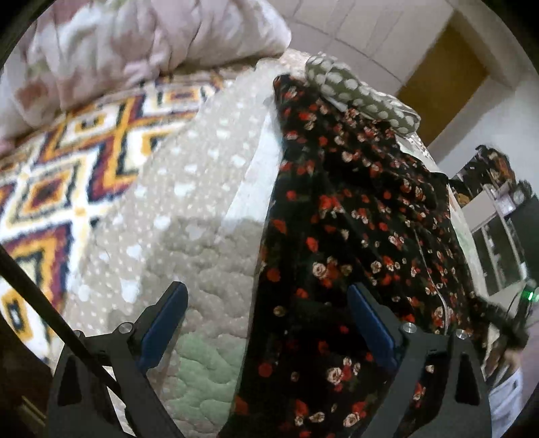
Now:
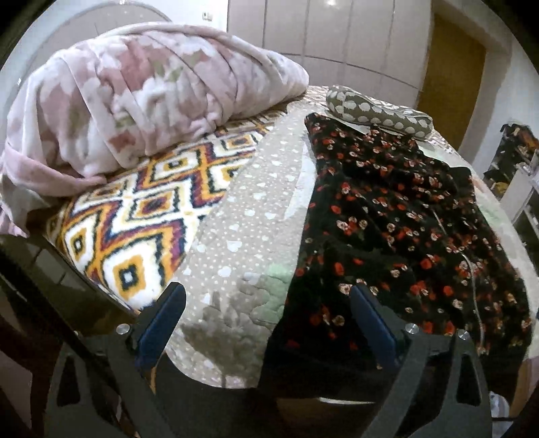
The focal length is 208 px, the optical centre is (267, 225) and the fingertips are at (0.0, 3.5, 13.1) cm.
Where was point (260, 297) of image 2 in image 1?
[172, 388]
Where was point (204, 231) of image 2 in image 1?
[91, 257]
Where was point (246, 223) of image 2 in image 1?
[153, 244]
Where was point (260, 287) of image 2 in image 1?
[171, 374]
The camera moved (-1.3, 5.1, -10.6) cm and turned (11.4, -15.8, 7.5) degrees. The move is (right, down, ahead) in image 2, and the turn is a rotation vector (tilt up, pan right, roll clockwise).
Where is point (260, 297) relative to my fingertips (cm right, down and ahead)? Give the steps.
In image 1: (172, 388)
Lens distortion: too large to triangulate
Estimated depth ≈ 17.9 cm
Right of the camera ≈ -0.6 cm
Down from the camera ≈ 6.5 cm
From the fingertips = (right, down, depth) - fingertips = (-0.6, 6.5, 17.9) - (0.0, 3.5, 13.1) = (-0.6, 3.0, 4.8) cm
If I closed now, would that point be between the fingertips? no
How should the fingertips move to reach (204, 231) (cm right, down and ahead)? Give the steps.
In image 1: (91, 257)
Lens distortion: too large to triangulate
Estimated depth ≈ 23.1 cm
Right of the camera ≈ -7.2 cm
Down from the camera ≈ 0.8 cm
From the fingertips = (right, down, depth) - fingertips = (-7.2, 0.8, 23.1) - (0.0, 3.5, 13.1) = (-7.2, -2.7, 10.0) cm
If I closed now, would that point be between the fingertips? no
